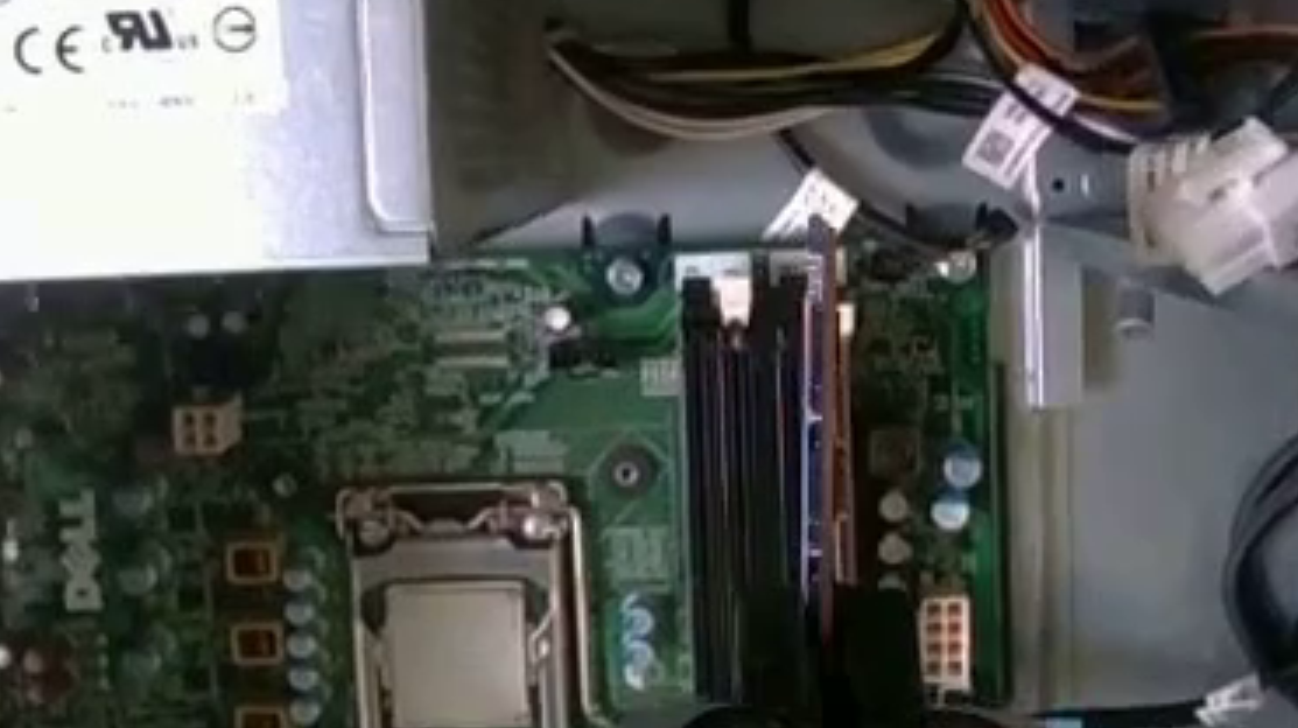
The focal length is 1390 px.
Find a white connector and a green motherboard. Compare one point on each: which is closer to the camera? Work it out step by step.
White connector: pixel (1250, 208), depth: about 18.2 cm
Green motherboard: pixel (257, 533), depth: about 30.0 cm
Depths: 18.2 < 30.0
Closer to the camera: white connector
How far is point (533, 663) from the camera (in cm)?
30.1
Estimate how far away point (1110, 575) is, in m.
0.32
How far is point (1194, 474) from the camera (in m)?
0.32
